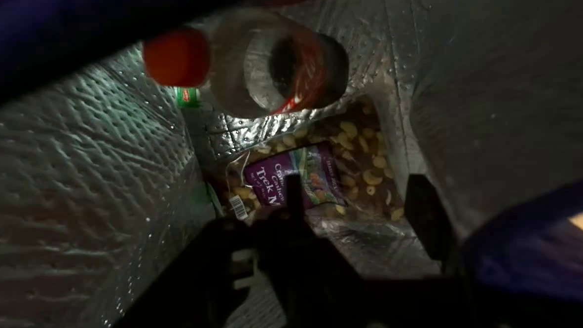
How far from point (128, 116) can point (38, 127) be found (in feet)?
0.265

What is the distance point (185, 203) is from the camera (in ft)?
1.049

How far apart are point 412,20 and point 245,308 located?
32.3cm

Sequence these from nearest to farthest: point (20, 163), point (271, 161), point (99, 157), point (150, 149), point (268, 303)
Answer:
point (20, 163) < point (99, 157) < point (150, 149) < point (268, 303) < point (271, 161)

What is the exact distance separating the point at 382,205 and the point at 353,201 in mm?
30

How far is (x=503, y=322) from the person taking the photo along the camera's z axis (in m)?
0.071

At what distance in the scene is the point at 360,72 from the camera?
37.6cm

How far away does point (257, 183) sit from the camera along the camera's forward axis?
38.9 centimetres

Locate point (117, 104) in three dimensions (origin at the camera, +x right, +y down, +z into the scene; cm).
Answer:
(-12.7, -4.4, 26.4)

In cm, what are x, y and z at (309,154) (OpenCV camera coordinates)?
(1.9, -1.0, 37.3)

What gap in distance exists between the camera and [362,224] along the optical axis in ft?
1.269

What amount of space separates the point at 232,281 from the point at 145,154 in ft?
0.563

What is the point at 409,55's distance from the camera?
367 mm

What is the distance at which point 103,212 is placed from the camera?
194mm

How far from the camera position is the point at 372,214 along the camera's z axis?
14.99 inches

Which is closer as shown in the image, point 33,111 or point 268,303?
point 33,111

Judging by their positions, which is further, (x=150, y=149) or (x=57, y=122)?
(x=150, y=149)
